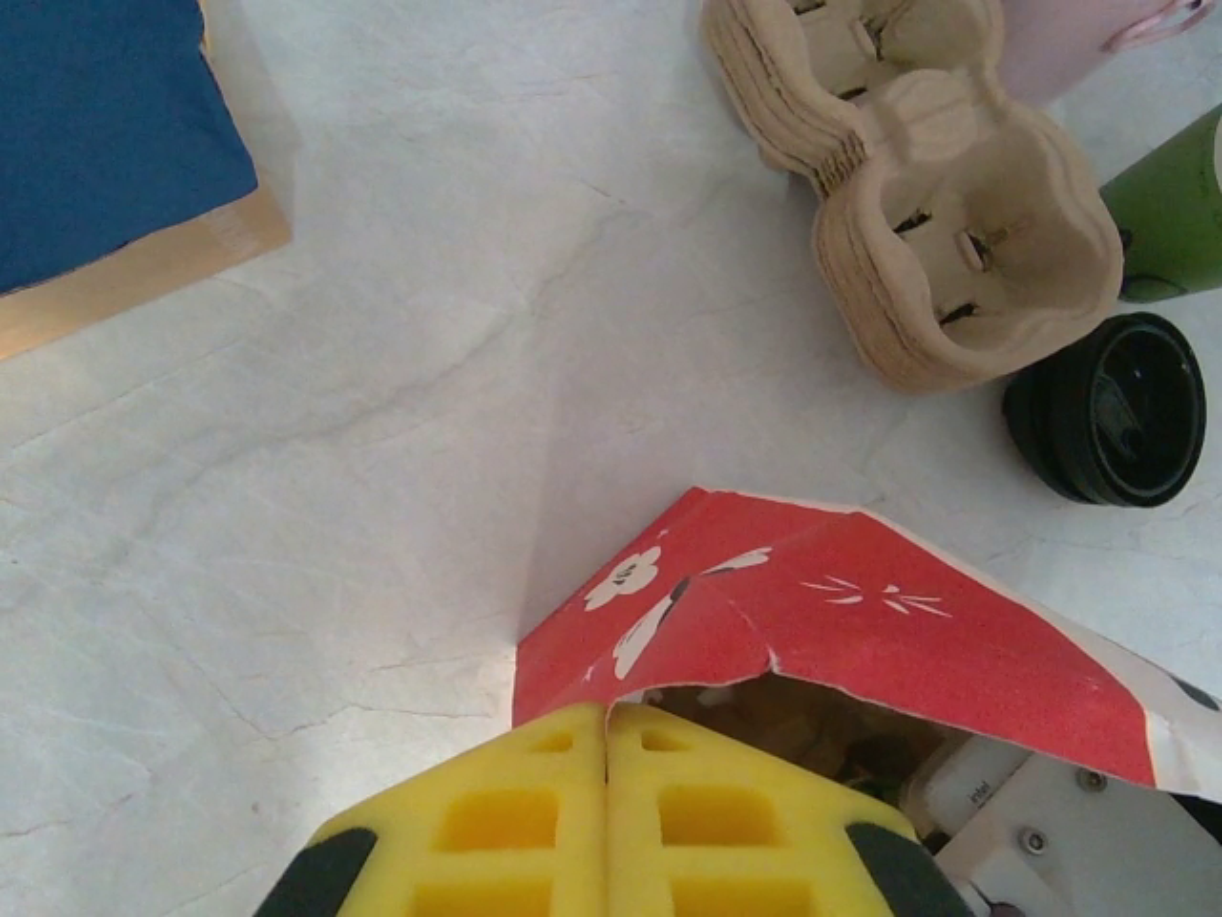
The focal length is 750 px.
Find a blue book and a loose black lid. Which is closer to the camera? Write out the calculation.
Blue book: at (105, 115), depth ≈ 28.6 cm
Loose black lid: at (1108, 407), depth ≈ 35.8 cm
Comparison: 28.6 < 35.8
Answer: blue book
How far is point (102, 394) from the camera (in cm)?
31.4
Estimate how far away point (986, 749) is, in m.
0.17
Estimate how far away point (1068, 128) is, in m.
0.40
